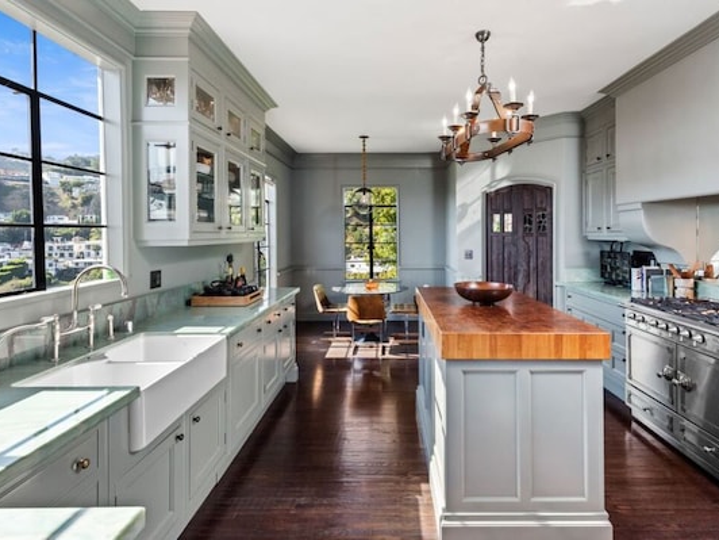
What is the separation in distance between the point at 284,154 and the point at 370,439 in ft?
17.6

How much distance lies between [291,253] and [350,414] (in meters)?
4.74

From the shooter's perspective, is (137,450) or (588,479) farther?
(588,479)

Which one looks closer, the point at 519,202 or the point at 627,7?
the point at 627,7

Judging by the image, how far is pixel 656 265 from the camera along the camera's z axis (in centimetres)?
440

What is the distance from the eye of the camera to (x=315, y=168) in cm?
856

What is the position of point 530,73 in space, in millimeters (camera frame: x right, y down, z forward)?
(1452, -1662, 4159)

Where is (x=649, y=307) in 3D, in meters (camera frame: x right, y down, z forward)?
(2.09, 0.27, 3.49)

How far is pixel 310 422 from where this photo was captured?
3.94 m

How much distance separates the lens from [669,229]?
4.11 metres

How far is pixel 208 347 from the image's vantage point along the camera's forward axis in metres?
2.52

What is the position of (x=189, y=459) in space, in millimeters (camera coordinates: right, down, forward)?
(-829, 928, 2483)

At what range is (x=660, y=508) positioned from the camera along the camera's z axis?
2.57 m

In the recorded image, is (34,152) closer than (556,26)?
Yes

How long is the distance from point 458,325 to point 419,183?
6337 mm

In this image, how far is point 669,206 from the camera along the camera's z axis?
410 centimetres

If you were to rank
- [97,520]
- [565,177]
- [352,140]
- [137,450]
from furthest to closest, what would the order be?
[352,140] > [565,177] > [137,450] > [97,520]

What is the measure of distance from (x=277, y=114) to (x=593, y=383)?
4.66 metres

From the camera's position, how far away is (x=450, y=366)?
230 centimetres

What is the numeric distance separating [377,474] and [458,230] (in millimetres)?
4408

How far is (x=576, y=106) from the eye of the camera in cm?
520

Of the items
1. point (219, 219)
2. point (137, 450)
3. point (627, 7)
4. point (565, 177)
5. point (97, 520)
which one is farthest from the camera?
point (565, 177)

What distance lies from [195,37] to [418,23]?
1448mm
